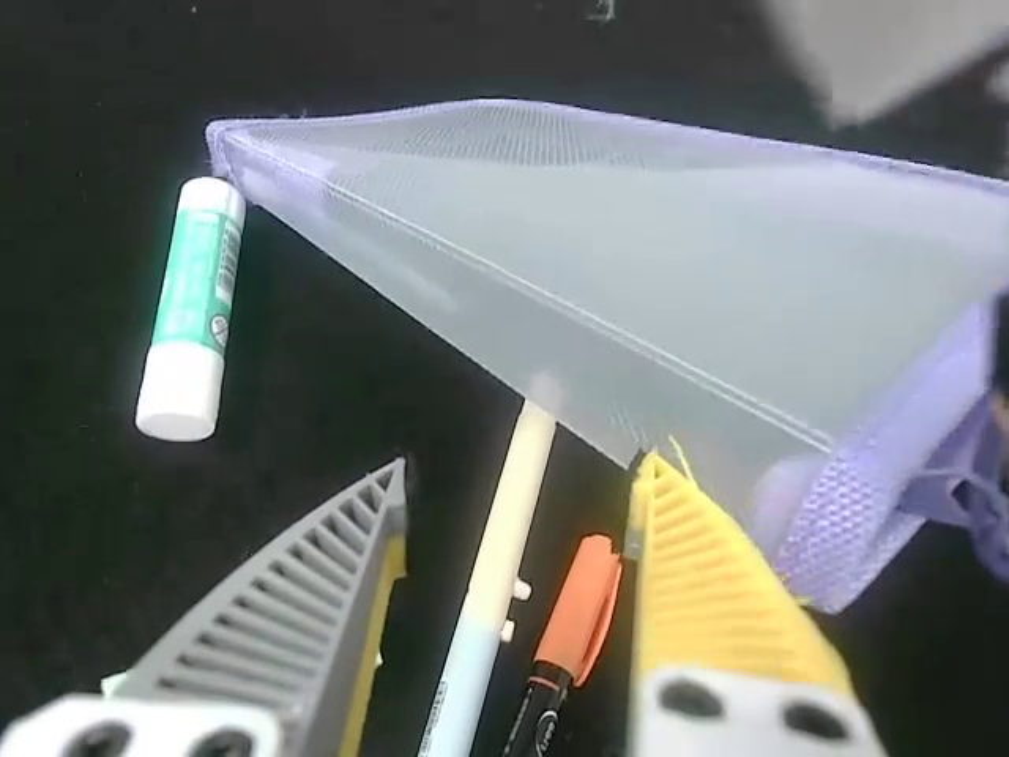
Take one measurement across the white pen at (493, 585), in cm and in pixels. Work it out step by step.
Real size ≈ 1.3 cm
Edges: (470, 578), (513, 591)
Apparent size = √((513 − 470)² + (591 − 578)²) = 45 px
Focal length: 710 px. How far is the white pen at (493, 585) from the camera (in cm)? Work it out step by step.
Distance = focal length × real size / apparent size = 710 × 1.3 / 45 = 20.5 cm
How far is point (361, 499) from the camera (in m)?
0.119
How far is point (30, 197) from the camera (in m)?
0.249
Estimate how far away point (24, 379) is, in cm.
21.6
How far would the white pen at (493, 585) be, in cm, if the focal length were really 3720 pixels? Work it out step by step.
Distance = focal length × real size / apparent size = 3720 × 1.3 / 45 = 107.5 cm
